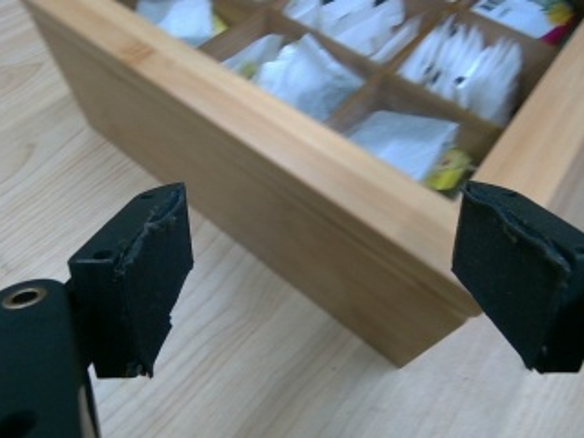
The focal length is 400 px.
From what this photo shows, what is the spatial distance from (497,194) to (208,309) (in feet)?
0.463

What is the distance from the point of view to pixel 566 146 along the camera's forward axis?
13.8cm

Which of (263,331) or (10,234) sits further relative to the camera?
(10,234)

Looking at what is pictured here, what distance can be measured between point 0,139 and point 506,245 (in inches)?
10.93

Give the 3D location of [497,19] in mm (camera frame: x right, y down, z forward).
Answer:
(111, -108, 210)

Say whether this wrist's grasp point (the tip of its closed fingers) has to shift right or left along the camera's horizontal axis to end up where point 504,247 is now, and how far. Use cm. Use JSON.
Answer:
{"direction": "right", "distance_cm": 3.3}

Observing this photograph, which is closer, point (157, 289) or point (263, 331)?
point (157, 289)

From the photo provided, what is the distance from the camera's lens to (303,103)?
17.8cm

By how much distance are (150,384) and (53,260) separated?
8.3cm

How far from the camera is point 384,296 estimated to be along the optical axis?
141mm

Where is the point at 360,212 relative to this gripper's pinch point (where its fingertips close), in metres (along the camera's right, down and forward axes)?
(0.010, -0.004, 0.011)

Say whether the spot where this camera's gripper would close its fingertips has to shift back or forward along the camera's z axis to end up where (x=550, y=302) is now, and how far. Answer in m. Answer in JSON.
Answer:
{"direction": "back", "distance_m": 0.041}

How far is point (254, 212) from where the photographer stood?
16.9 cm

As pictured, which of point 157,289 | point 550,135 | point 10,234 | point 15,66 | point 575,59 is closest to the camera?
point 157,289

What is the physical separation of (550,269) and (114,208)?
207mm

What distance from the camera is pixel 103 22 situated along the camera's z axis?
164 millimetres

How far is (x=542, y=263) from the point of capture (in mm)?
72

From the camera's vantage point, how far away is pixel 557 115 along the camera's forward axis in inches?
5.76

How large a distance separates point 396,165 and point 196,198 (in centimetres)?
10.5

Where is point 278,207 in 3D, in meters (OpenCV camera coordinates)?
(-0.005, -0.004, 0.150)

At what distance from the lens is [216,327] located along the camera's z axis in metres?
0.186

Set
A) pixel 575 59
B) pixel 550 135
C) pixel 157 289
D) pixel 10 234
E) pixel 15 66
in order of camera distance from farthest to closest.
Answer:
pixel 15 66 → pixel 10 234 → pixel 575 59 → pixel 550 135 → pixel 157 289

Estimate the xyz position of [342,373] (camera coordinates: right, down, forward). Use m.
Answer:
(0.023, 0.069, 0.177)

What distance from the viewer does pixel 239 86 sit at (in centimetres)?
14.7

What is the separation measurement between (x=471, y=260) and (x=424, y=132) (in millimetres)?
81

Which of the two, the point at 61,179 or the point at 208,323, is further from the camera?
the point at 61,179

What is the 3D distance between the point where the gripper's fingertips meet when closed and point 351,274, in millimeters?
41
